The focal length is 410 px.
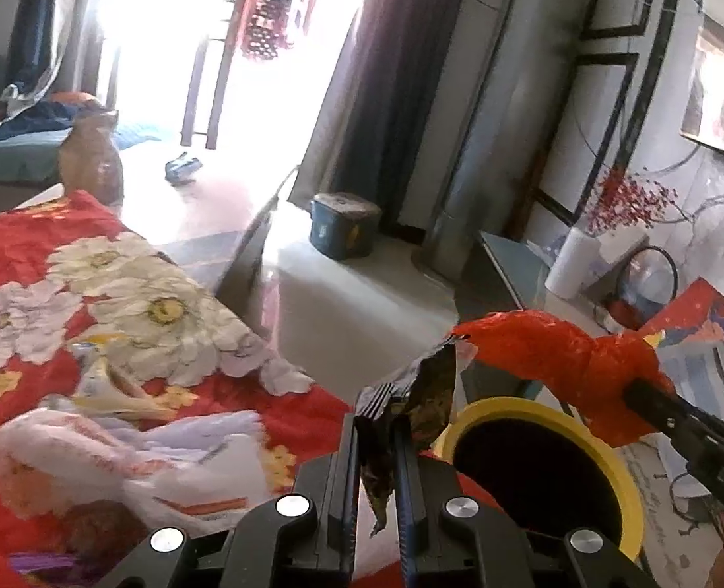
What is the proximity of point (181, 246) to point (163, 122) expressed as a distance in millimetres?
1767

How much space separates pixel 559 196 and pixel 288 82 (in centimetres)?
197.8

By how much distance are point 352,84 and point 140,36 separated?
1.48m

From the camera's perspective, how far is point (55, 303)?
1.065 feet

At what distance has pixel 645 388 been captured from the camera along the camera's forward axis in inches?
7.12

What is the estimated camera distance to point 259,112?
247.8 centimetres

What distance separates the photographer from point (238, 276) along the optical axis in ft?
3.31

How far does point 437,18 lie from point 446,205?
3.163ft

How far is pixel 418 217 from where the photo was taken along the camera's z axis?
2.18 metres

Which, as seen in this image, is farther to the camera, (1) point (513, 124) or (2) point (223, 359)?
(1) point (513, 124)

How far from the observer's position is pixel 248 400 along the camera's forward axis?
303mm

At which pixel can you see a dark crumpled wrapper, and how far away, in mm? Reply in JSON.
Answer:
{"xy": [424, 400], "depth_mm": 112}

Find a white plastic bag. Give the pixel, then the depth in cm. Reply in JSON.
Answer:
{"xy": [116, 462], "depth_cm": 16.1}

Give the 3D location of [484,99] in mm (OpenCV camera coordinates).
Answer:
(539, -887, 1621)

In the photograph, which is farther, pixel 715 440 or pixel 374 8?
pixel 374 8

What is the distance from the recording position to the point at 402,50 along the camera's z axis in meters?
1.68

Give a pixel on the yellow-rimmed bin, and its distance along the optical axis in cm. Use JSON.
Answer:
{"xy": [627, 489], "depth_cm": 36.9}

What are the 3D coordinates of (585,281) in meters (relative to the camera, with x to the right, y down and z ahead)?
(0.670, -0.049, 1.093)

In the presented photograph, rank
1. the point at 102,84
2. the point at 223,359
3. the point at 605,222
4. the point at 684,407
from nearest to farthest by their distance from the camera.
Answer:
the point at 684,407 < the point at 223,359 < the point at 605,222 < the point at 102,84

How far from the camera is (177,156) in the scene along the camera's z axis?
133.0 centimetres

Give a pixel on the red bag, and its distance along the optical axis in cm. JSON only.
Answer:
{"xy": [565, 357], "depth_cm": 20.8}
